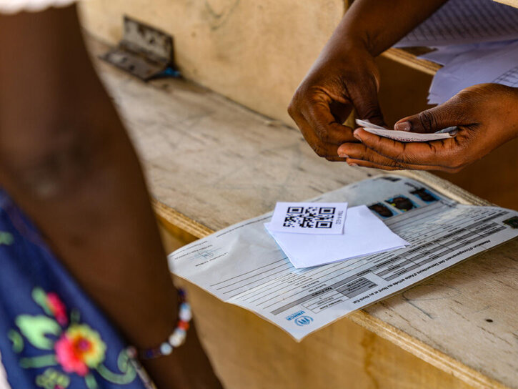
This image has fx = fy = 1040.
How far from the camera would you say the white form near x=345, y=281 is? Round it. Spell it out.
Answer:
ninety-nine centimetres
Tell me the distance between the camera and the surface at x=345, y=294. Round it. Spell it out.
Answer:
ninety-seven centimetres
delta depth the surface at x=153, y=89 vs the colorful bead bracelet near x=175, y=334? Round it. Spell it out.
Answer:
sixty-eight centimetres
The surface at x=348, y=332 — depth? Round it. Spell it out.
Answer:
one hundred twenty-six centimetres
